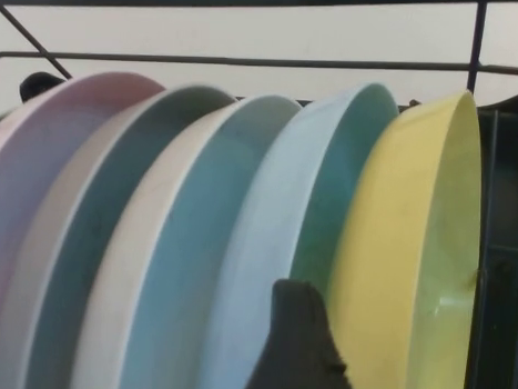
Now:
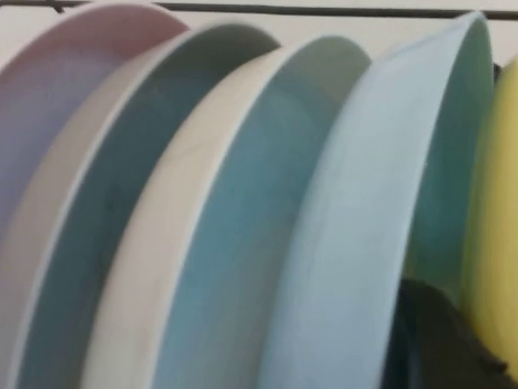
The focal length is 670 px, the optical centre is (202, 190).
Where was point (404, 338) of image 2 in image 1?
on the gripper
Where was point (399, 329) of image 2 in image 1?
on the gripper
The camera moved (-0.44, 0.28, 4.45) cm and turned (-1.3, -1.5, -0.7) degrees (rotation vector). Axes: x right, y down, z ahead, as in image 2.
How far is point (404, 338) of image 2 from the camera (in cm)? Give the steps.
Same point in image 1: it moves with the camera, so can't triangulate
Depth ≈ 9.1 cm
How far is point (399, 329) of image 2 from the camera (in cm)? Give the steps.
Same point in image 1: it moves with the camera, so can't triangulate
Depth ≈ 9.3 cm
